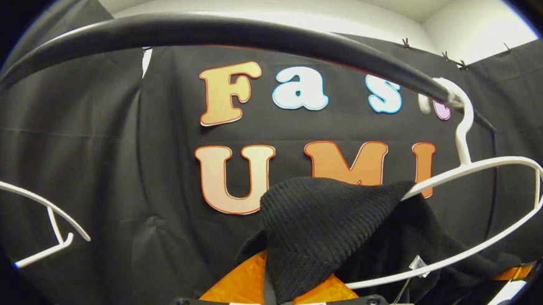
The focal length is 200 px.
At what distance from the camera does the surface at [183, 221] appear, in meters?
0.855 meters
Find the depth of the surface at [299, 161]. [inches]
32.7 inches
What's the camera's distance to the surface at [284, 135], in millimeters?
849 millimeters
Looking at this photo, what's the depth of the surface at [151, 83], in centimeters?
89.1 centimeters
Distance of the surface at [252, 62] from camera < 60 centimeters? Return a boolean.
false
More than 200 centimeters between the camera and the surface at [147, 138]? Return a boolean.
false
